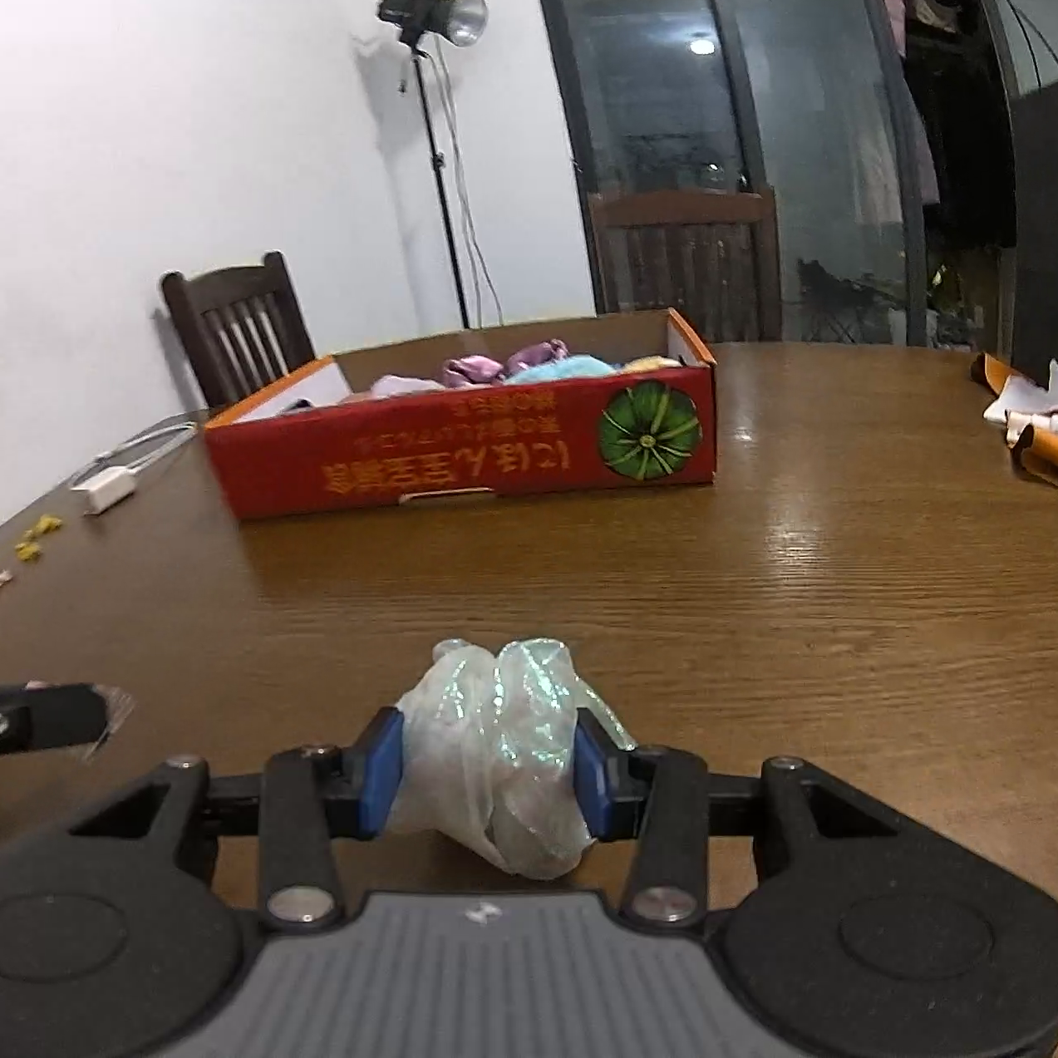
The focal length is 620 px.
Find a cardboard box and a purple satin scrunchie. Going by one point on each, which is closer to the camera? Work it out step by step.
Cardboard box: at (619, 429), depth ≈ 32.7 cm
Purple satin scrunchie: at (476, 369), depth ≈ 49.1 cm
Depths: 32.7 < 49.1
Closer to the camera: cardboard box
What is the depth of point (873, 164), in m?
1.407
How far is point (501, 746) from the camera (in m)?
0.125
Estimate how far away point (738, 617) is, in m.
0.232
